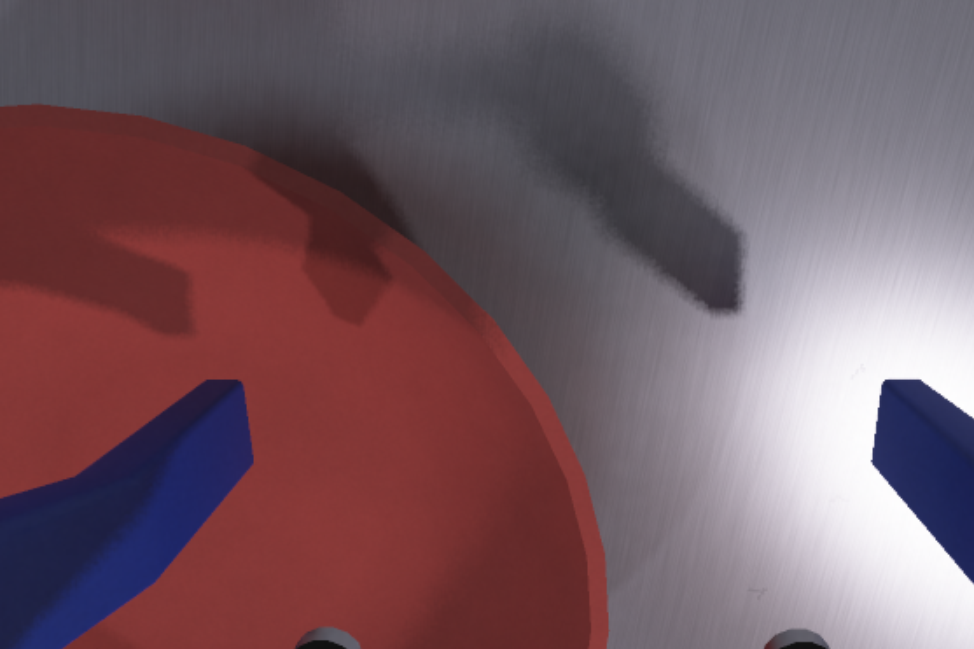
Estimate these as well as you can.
[request] to point at the point at x=312, y=343 how must the gripper move in left right and up down
[reply] left: 5 cm, then up: 0 cm
[request] Find the left/right offset of the bowl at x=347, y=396 relative to the tips of the gripper.
[reply] left: 4 cm
[request] Please report the up or down distance, in the wrist camera image, between the gripper's pointing line and the point at x=763, y=639.
[reply] down: 7 cm
[request] Exercise: find the lateral displacement from the fingertips to the point at x=30, y=300.
[reply] left: 10 cm
[request] Compared with the jaws, is the point at x=763, y=639 on the left or the right?
[reply] right
[request] Estimate the camera's range to the bowl.
[reply] 14 cm
